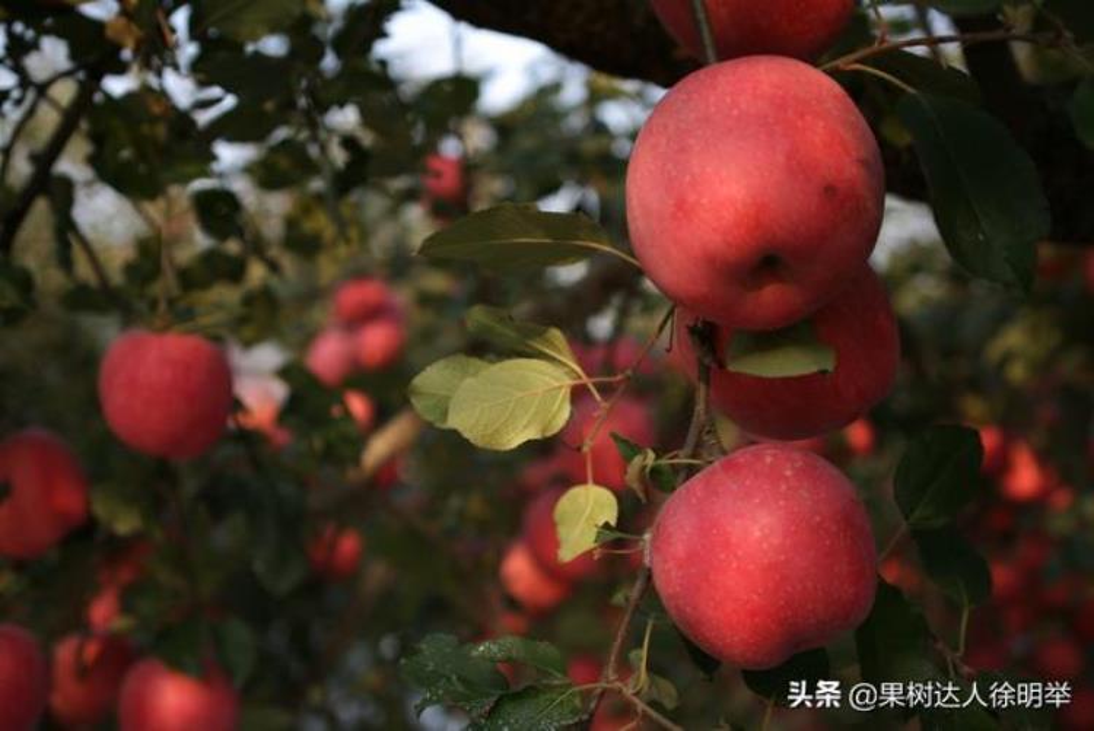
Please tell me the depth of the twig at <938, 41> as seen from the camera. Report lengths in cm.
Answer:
64 cm
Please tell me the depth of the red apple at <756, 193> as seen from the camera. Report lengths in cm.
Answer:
60 cm
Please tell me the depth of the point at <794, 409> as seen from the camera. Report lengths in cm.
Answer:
68 cm
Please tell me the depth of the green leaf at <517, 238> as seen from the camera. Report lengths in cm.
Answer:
66 cm
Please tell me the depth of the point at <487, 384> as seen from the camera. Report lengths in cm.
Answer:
67 cm
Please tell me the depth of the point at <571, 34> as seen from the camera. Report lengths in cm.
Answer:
83 cm
